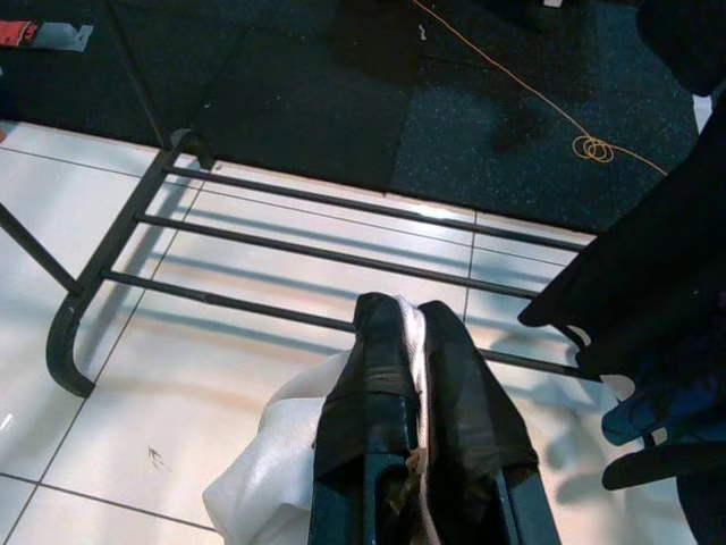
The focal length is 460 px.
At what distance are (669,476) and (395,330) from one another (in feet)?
1.614

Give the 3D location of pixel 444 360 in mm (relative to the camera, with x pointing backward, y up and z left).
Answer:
(-75, -15, -14)

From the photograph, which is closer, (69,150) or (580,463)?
(580,463)

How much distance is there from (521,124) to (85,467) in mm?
1028

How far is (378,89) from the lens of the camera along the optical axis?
3.522 feet

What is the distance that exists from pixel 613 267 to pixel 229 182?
653 mm

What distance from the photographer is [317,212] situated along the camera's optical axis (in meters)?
0.877

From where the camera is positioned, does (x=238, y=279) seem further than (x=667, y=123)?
No

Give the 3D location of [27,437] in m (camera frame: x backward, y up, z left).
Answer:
(-0.637, -0.236, 0.461)

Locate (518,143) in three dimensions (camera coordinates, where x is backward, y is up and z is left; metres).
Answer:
(-0.997, 0.268, -0.343)

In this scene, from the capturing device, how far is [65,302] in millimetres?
666

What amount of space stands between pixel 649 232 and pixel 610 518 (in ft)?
1.442

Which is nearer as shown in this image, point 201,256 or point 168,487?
point 168,487

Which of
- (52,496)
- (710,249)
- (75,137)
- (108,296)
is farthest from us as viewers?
(75,137)

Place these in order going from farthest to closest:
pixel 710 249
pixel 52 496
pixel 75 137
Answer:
pixel 75 137 > pixel 52 496 > pixel 710 249

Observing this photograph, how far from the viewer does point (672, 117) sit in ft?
3.524

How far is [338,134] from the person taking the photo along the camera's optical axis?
98.4cm

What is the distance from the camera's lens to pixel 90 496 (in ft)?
1.978

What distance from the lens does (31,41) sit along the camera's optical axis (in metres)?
1.089

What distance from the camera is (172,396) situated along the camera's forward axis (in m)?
0.678

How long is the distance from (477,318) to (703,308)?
415 mm

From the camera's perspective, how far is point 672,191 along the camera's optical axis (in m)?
0.370

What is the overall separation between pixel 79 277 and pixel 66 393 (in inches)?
6.69
